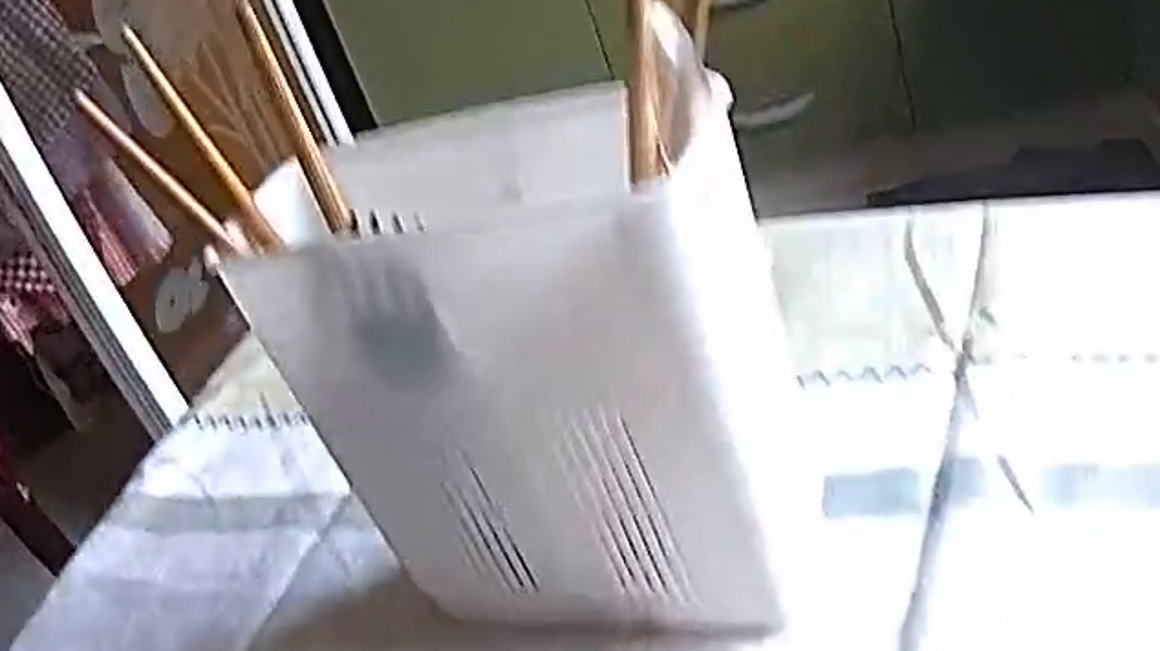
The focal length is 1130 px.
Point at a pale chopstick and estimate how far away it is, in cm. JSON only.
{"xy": [236, 192], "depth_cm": 29.4}
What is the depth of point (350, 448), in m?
0.325
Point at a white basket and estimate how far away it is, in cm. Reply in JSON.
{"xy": [542, 373], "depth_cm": 28.1}
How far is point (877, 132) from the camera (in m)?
1.846
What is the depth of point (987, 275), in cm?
44.3
